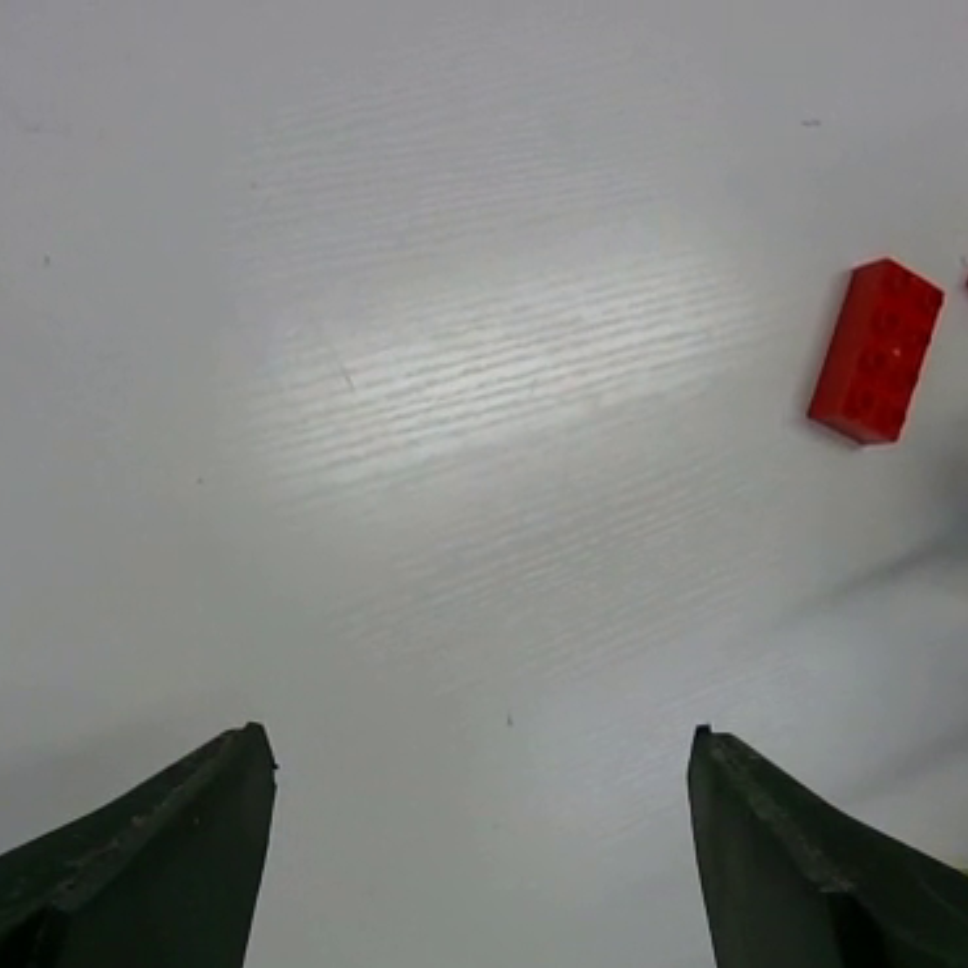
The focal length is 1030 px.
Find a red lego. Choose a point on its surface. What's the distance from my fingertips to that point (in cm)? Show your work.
Where the fingertips would meet: at (476, 757), depth ~ 14.9 cm
Red lego: at (888, 320), depth ~ 38.9 cm
Ahead = object depth - fingertip depth = 38.9 - 14.9 = 24.0 cm
Right of the fingertips ~ 14.6 cm
Down from the fingertips ~ -13.6 cm
Total distance = sqrt(ahead**2 + right**2 + down**2) = sqrt(24.0**2 + 14.6**2 + (-13.6)**2) = 31.2 cm
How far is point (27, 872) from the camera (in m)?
0.09
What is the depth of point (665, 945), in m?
0.40
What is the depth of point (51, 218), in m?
0.30
